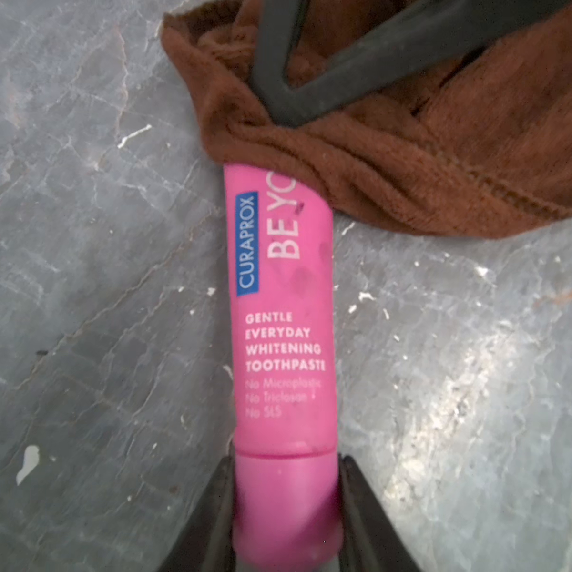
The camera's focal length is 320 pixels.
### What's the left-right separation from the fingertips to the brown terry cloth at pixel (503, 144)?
Right: 0.077m

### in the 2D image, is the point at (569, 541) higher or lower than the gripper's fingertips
Lower

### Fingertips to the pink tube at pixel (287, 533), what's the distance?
0.023m

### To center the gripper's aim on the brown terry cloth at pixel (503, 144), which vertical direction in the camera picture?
Up

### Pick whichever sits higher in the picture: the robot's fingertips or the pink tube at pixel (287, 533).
The robot's fingertips

